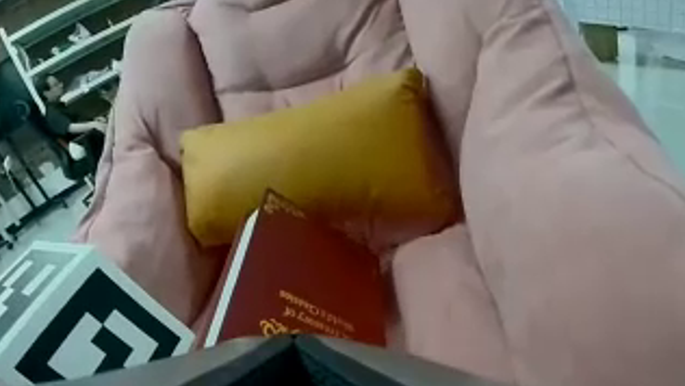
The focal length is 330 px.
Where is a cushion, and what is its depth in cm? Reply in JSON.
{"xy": [356, 157], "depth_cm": 37.1}
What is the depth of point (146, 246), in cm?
37.8
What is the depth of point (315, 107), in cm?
40.2
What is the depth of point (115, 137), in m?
0.48
